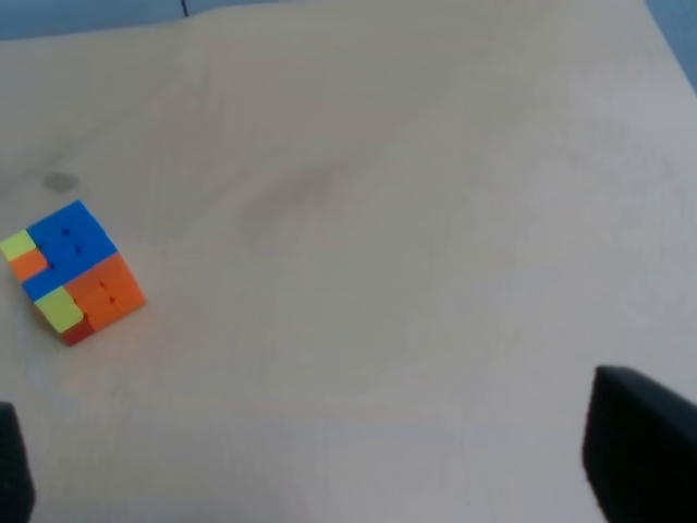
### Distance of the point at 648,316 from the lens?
approximately 42.0 centimeters

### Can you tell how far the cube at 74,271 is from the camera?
approximately 39.1 centimeters

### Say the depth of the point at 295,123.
approximately 53.6 centimeters

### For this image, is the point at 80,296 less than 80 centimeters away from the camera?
yes

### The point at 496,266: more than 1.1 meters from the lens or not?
no

